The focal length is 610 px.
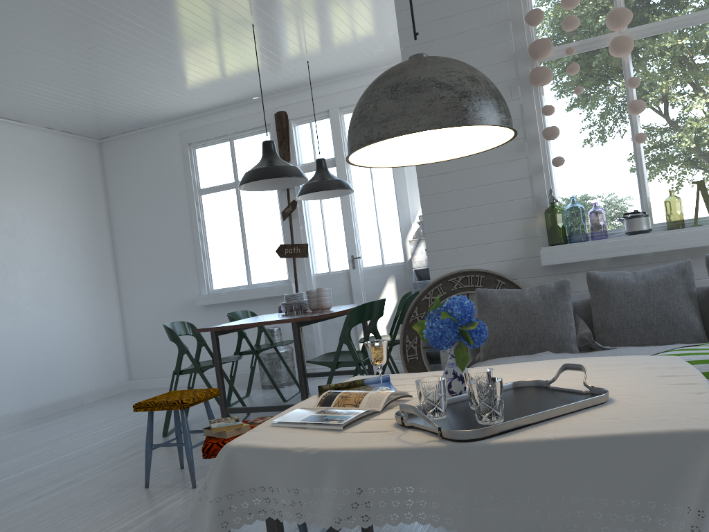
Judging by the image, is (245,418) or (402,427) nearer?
(402,427)

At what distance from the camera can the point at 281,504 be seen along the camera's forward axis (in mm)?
1796

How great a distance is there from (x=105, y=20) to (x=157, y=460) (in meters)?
3.74

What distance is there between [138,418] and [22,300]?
2278 millimetres

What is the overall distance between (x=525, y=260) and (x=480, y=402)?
10.1 ft

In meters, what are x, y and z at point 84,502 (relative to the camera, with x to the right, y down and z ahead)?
(-1.69, 1.41, 3.84)

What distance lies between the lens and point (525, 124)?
14.9ft

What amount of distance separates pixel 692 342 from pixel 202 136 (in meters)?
6.59

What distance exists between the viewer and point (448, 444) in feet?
5.26

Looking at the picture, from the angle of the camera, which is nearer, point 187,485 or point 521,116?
point 187,485

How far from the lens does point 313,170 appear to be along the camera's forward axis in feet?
25.7

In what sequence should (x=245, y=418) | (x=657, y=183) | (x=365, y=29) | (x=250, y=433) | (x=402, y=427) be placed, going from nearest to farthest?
(x=402, y=427) → (x=250, y=433) → (x=657, y=183) → (x=245, y=418) → (x=365, y=29)

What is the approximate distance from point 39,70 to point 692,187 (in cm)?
603

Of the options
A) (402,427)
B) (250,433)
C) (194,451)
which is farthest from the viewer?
(194,451)

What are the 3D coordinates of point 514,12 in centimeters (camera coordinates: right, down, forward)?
(118, -196, 455)

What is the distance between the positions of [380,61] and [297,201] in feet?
6.34

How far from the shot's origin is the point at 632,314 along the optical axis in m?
3.82

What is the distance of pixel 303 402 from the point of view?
238 cm

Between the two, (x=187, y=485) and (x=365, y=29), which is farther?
(x=365, y=29)

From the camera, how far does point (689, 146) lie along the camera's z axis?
4.24 m

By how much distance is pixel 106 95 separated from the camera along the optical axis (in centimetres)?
718

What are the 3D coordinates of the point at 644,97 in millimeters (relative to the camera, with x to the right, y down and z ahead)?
(2045, -1269, 4333)

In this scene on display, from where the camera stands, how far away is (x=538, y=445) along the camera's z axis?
1.53 metres
